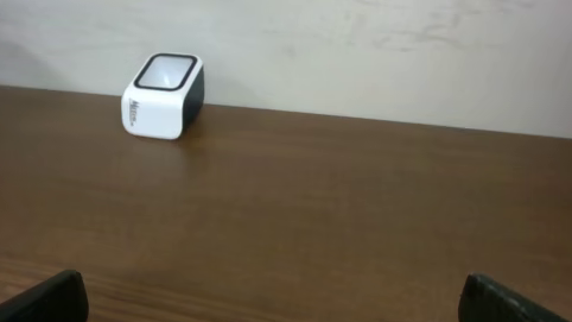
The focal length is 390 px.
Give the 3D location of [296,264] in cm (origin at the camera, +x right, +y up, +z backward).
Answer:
(0.9, -9.2, -34.6)

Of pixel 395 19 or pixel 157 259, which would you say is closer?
pixel 157 259

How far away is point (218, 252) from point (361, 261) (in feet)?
0.43

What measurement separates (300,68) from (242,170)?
0.714 ft

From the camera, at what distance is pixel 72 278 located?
8.9cm

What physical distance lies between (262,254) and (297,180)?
13.2 centimetres

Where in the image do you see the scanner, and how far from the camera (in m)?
(163,95), 0.514 m

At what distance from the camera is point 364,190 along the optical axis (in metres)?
0.46

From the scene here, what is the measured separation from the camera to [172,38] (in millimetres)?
609

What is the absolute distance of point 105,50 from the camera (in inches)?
24.98

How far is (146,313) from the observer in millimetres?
293

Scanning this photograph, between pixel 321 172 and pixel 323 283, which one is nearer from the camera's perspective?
pixel 323 283

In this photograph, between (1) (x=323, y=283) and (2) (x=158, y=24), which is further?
(2) (x=158, y=24)

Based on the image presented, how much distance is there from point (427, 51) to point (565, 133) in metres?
0.25

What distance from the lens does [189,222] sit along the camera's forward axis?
15.24 inches

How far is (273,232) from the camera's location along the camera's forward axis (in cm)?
38.3

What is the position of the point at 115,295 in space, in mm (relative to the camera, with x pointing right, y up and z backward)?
(-137, -108, -305)

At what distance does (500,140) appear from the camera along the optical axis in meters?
0.59
